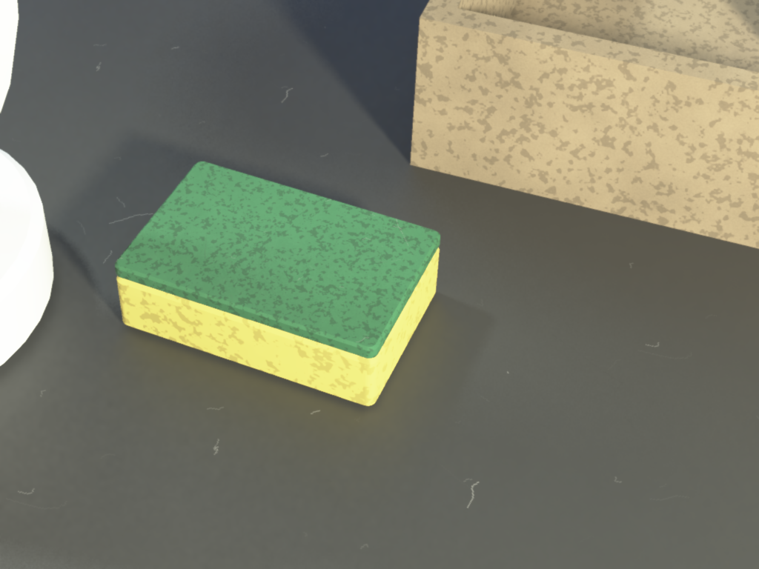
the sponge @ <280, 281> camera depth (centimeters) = 47.9
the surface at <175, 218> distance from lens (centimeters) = 50.1
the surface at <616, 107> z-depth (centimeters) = 52.3
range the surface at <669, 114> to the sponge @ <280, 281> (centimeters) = 16.6
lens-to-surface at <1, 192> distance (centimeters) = 50.3
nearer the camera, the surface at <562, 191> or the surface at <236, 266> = surface at <236, 266>
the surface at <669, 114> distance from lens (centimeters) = 51.8
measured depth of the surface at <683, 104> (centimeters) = 51.3
